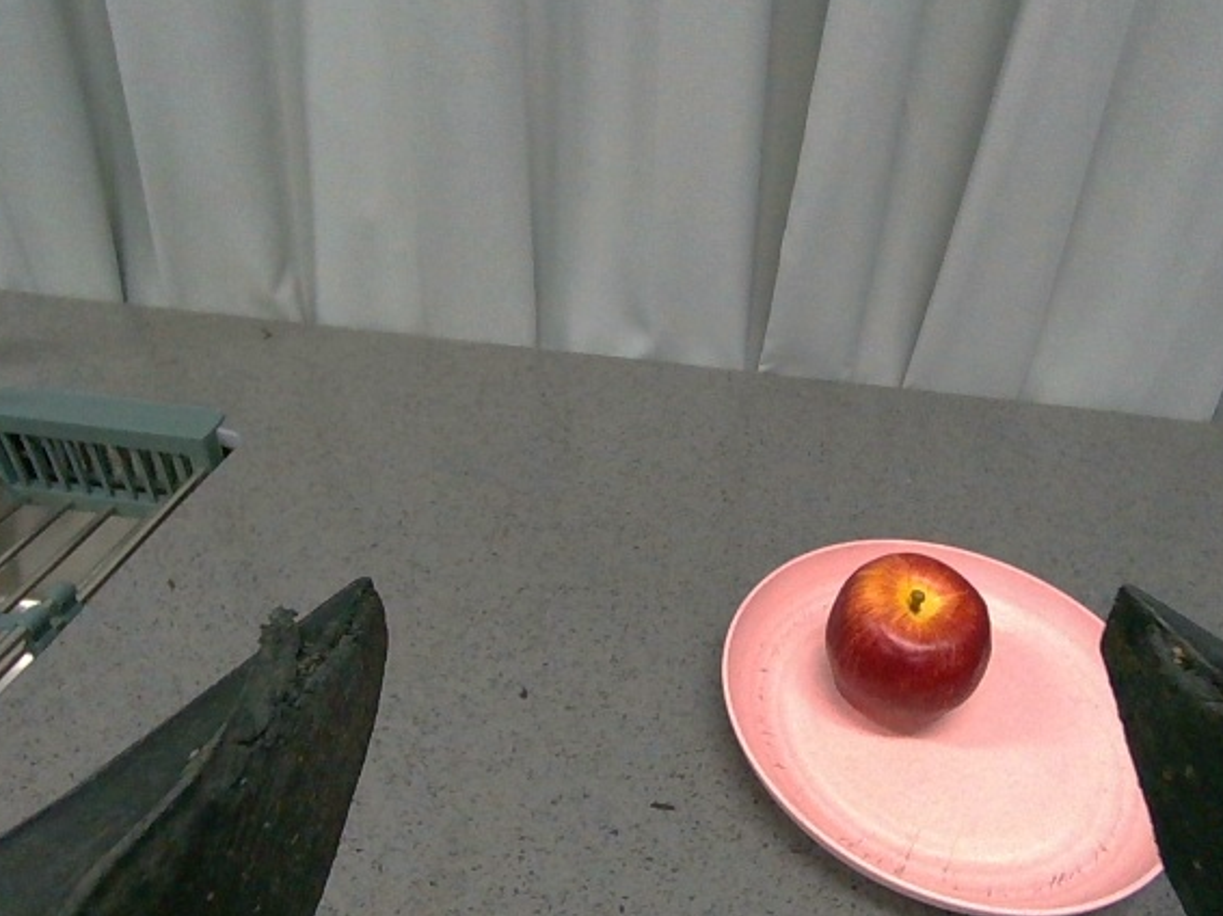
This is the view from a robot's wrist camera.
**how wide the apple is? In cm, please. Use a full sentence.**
The apple has a width of 7.7 cm.

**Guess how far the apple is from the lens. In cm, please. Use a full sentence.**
The estimated depth of the apple from the camera is 40.2 cm.

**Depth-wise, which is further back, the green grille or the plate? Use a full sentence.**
Comparing the plate and the green grille, the more distant object is the green grille.

